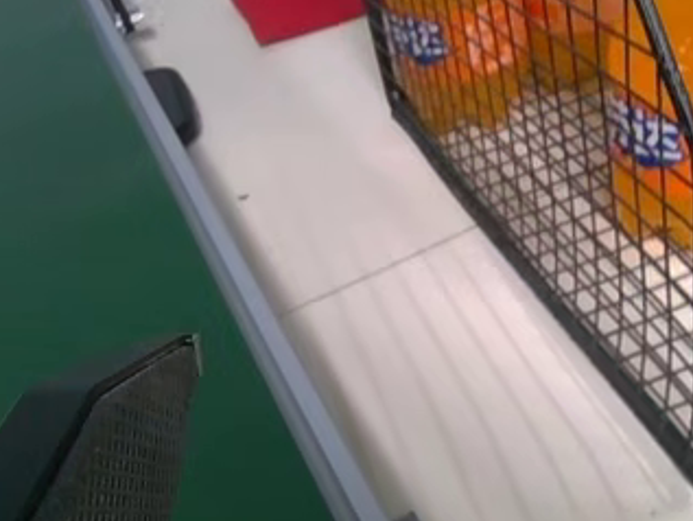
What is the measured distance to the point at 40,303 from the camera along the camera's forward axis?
25.6cm

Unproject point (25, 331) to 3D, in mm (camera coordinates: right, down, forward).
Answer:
(-90, 20, 249)

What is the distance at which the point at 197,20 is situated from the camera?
0.539 metres

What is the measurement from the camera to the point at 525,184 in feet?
1.177

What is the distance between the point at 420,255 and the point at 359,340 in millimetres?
48

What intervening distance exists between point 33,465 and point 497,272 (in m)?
0.269

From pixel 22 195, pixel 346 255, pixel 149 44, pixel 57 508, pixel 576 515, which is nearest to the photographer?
pixel 57 508

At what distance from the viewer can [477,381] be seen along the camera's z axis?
11.41 inches

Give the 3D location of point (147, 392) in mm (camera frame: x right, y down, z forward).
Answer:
(-20, 14, 89)

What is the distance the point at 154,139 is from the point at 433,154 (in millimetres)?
127

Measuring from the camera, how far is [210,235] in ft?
0.871

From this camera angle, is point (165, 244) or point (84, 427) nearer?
point (84, 427)

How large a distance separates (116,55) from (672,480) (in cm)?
27.5

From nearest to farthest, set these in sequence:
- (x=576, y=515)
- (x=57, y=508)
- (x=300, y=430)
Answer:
(x=57, y=508)
(x=300, y=430)
(x=576, y=515)

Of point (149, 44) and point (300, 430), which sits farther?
point (149, 44)

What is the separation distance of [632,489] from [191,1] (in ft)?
1.422

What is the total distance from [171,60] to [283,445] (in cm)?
35.8

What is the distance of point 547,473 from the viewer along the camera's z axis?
0.257 meters

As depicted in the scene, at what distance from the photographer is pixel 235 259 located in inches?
10.09

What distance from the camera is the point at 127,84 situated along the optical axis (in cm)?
35.0

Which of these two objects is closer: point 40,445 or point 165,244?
point 40,445

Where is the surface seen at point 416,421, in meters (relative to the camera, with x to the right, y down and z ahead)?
(0.023, 0.054, 0.284)

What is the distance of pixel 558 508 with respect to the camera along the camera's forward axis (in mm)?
248
